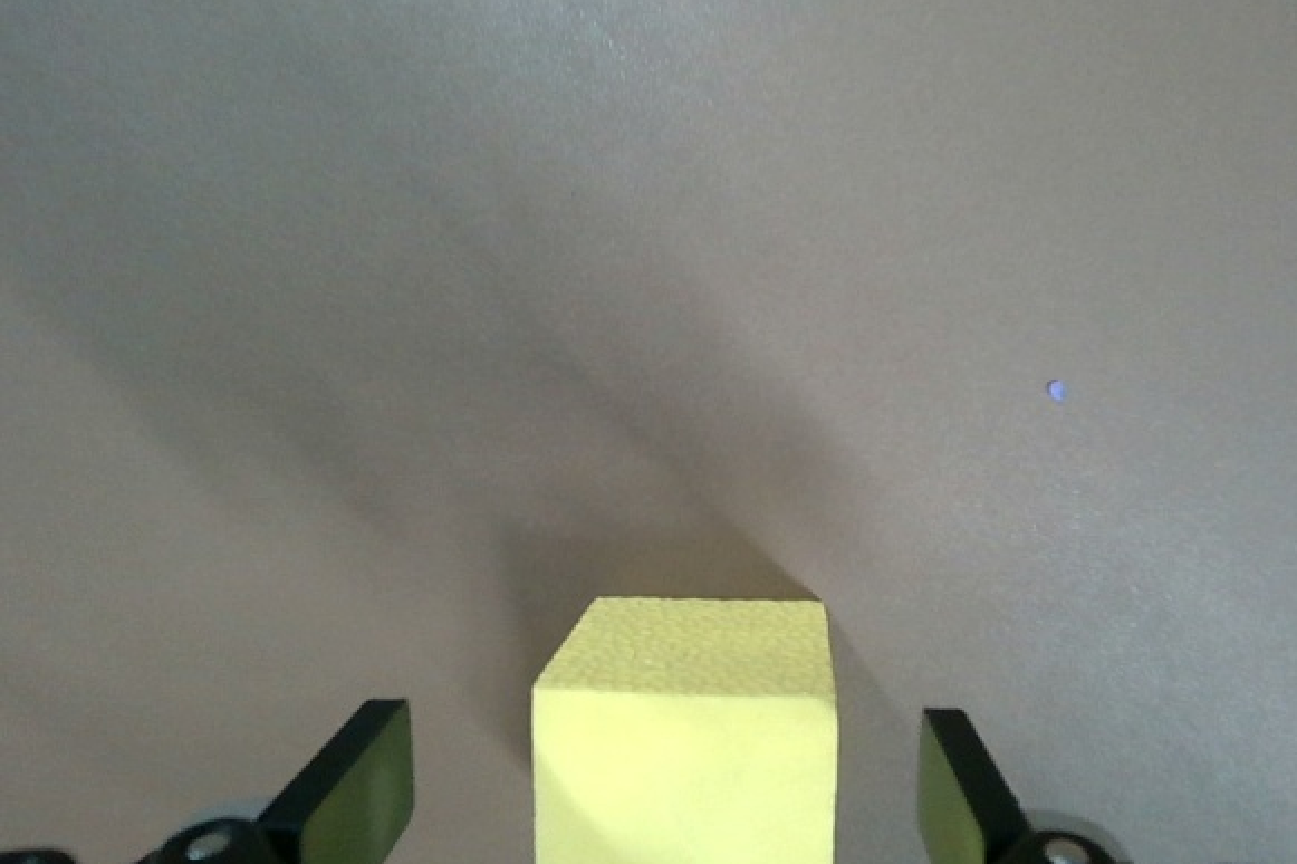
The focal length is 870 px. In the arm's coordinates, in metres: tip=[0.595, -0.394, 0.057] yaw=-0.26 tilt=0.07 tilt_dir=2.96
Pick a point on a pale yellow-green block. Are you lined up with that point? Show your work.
Pale yellow-green block: at (681, 715)
Going straight down, the gripper lands at: (668, 748)
Gap right in the picture ≈ 0.002 m
Gap up in the picture ≈ 0.007 m
Picture right, in the arm's axes = (cos(yaw), sin(yaw)) = (cos(-0.26), sin(-0.26)) = (0.966, -0.257)
Picture up, in the arm's axes = (-sin(yaw), cos(yaw)) = (0.257, 0.966)
Move = gap right × picture right + gap up × picture up = 0.002 × (0.966, -0.257) + 0.007 × (0.257, 0.966) = (0.004, 0.006) m
Target = tip + move = (0.595, -0.394) + (0.004, 0.006) = (0.599, -0.388) m
Distance to move = √(0.004² + 0.006²) = 0.007 m
Lined up (within 0.02 m)? 0.007 < 0.02, so yes
